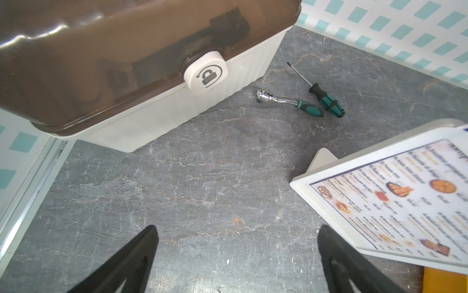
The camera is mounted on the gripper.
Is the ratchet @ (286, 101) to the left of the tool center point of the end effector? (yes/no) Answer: no
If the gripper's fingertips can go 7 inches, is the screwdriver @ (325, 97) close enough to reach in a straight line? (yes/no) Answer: no
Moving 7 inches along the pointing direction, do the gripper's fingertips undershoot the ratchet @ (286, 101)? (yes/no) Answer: yes
